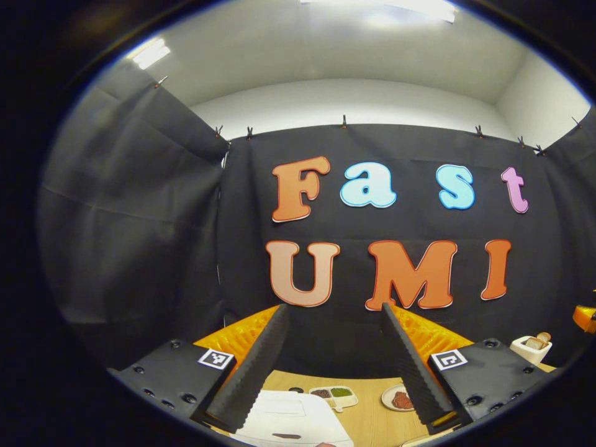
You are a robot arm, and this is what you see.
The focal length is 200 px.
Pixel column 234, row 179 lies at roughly 41.2 in from the camera.
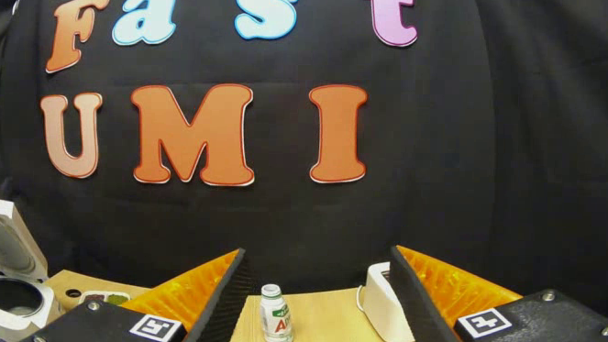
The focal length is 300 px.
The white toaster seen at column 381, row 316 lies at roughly 22.2 in from the camera.
